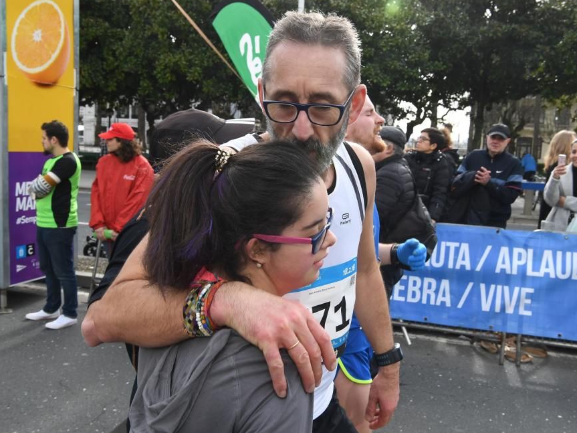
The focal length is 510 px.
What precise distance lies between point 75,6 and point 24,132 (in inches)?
61.3

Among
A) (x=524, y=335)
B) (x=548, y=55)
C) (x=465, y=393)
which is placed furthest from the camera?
(x=548, y=55)

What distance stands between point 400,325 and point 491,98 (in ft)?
56.2

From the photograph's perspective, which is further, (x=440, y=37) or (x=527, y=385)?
(x=440, y=37)

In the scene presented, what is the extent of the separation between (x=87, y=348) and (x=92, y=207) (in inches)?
52.8

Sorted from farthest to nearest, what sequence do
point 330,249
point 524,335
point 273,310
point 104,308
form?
point 524,335 → point 330,249 → point 104,308 → point 273,310

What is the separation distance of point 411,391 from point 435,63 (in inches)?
589

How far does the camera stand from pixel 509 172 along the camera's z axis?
567 centimetres

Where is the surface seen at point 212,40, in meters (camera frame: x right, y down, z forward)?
(-2.64, -6.09, 17.63)

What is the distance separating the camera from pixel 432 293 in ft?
15.0

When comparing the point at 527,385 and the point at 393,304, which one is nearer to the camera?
the point at 527,385

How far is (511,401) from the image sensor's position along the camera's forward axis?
11.8ft

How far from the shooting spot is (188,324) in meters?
1.03

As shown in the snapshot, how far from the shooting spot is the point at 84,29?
17.2m

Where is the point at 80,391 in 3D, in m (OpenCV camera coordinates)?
(-1.46, 1.23, 3.61)

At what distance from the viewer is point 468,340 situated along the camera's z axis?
4729 millimetres

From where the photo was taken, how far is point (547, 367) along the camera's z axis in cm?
420

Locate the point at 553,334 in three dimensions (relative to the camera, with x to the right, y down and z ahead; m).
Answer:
(2.24, 0.99, 4.22)

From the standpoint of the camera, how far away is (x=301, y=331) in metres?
1.01

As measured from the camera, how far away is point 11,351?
423cm

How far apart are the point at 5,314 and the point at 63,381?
5.86 feet

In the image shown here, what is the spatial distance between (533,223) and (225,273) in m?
13.9
